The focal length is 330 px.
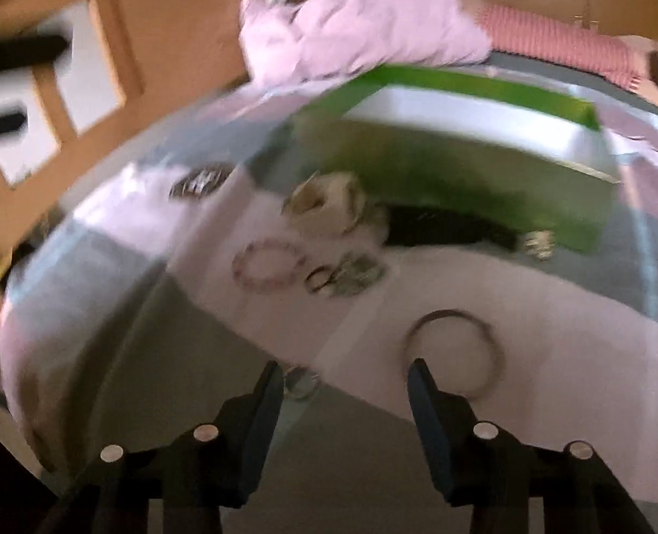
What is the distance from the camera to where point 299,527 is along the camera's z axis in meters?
0.123

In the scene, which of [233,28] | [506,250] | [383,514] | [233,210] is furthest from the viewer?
[233,28]

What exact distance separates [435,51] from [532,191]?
0.540 metres

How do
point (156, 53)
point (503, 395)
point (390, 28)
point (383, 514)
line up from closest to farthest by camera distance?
point (383, 514) → point (503, 395) → point (156, 53) → point (390, 28)

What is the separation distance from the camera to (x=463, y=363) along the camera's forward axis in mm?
170

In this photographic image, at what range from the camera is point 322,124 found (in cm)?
26.4

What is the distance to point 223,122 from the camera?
1.658ft

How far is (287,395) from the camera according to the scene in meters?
0.175

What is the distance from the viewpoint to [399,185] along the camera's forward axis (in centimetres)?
26.8

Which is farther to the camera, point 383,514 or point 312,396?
point 312,396

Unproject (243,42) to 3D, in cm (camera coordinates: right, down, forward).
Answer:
(-18.8, -48.1, 57.9)

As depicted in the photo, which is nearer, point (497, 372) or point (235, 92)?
point (497, 372)

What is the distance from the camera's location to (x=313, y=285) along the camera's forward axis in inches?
8.91

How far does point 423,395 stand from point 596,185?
0.193 metres

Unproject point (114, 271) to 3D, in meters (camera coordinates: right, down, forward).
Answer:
(-0.210, 0.002, 0.277)

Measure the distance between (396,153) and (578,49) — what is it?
0.943m

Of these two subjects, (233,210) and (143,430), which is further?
(233,210)

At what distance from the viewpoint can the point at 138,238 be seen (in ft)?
1.003

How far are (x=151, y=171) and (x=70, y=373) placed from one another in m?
0.320

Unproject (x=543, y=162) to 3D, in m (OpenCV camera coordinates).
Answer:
(0.143, -0.073, 0.183)

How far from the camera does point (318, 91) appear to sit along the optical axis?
21.03 inches

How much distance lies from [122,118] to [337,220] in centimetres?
47.7

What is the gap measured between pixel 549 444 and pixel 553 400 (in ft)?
0.085
